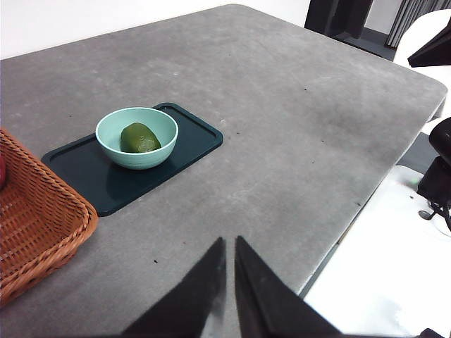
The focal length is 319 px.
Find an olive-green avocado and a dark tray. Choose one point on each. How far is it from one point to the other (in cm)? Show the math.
Olive-green avocado: pixel (140, 138), depth ≈ 49.4 cm
Dark tray: pixel (91, 176), depth ≈ 48.8 cm
Difference across the image ≈ 9.2 cm
Depth difference = 49.4 - 48.8 = 0.6 cm
Distance = √(difference across the image² + depth difference²) = √(9.2² + 0.6²) = 9.2 cm
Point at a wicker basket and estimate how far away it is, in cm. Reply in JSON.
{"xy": [35, 225], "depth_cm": 40.4}
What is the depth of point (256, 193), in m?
0.498
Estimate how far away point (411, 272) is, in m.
0.425
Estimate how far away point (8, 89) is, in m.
0.637
